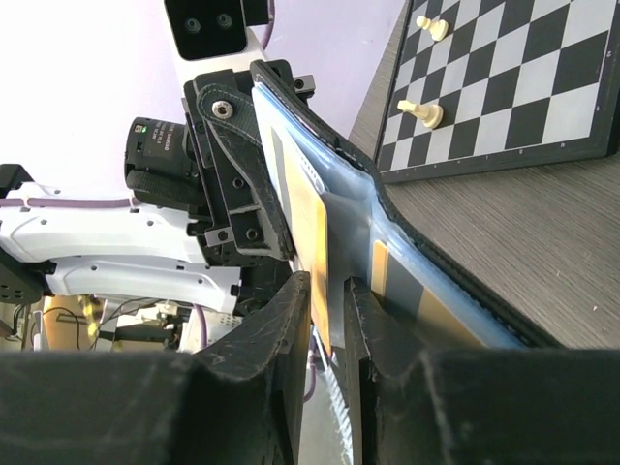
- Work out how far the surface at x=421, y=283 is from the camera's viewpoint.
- 0.098 meters
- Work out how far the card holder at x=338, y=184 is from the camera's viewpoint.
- 0.122 meters
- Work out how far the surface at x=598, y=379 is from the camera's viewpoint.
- 0.032 meters
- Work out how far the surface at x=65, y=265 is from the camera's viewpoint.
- 0.435 meters
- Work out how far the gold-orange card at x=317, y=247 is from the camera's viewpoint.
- 0.141 meters
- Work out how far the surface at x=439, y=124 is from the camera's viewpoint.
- 0.411 meters
